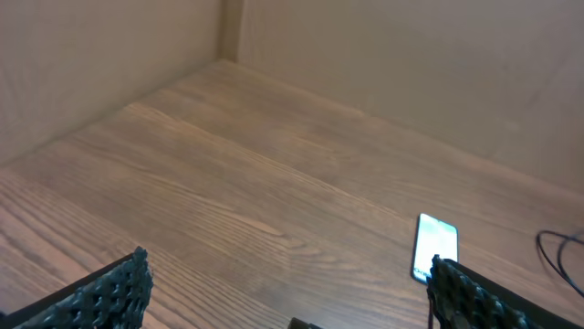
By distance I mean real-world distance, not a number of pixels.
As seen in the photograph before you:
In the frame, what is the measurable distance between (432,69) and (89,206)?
2.678ft

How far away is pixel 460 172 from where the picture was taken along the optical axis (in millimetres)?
749

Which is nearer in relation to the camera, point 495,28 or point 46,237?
point 46,237

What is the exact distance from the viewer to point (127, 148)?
0.576m

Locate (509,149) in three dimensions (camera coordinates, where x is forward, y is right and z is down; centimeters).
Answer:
(80.6, 59.5, -4.4)

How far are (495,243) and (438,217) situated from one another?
0.377 ft

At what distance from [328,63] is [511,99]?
48.4 centimetres

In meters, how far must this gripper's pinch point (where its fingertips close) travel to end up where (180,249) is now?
0.393

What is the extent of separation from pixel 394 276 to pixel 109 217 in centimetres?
46.1

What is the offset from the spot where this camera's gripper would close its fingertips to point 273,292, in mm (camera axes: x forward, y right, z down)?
(325, -27, 147)

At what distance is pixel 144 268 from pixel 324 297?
0.383 metres

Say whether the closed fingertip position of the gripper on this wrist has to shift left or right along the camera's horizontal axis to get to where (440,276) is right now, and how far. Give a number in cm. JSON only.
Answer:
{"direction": "right", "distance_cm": 4.6}

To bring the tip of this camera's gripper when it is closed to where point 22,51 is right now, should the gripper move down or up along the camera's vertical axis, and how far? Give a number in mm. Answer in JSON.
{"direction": "up", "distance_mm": 211}

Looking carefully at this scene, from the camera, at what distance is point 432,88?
794 mm

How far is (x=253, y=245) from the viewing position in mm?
471

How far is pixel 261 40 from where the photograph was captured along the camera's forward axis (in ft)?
2.939

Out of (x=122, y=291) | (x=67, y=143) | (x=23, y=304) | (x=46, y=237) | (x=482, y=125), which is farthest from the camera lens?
(x=482, y=125)

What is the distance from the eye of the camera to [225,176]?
0.572 metres

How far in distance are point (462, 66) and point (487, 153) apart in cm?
26.4

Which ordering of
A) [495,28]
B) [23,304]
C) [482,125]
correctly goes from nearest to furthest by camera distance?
1. [23,304]
2. [495,28]
3. [482,125]

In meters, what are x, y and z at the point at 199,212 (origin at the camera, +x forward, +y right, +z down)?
(0.497, -0.157, 0.079)

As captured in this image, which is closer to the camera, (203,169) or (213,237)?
(213,237)

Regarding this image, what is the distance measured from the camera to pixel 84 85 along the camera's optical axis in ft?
1.885

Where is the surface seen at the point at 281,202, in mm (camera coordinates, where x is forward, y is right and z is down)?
(552, -21, 69)

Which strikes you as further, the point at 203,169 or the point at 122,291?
the point at 203,169

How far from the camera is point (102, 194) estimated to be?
1.591 feet

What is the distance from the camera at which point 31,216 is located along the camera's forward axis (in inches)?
16.98
